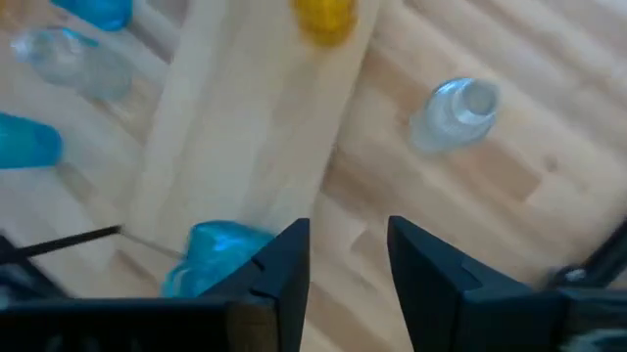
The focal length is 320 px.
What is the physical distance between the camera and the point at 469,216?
1.159 ft

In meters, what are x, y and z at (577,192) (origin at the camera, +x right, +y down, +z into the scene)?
(0.279, 0.018, 0.340)

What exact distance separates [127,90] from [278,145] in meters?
0.224

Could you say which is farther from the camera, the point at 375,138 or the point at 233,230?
the point at 375,138

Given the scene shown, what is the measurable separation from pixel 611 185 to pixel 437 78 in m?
0.217

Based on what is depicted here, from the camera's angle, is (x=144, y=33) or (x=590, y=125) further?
(x=144, y=33)

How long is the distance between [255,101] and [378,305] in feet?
0.879

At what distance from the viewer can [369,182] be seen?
36.6cm

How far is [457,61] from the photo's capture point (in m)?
0.353

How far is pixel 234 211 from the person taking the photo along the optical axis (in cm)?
33.7

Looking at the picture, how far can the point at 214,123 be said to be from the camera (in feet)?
1.113

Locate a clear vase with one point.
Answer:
(456, 112)

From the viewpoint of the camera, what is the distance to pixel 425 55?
357 mm

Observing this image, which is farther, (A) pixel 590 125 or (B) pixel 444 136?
(A) pixel 590 125

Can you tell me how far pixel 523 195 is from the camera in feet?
1.138

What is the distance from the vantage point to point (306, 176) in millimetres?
327

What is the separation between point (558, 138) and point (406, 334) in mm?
277

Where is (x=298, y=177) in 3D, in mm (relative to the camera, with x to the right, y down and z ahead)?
(-22, 2, 328)
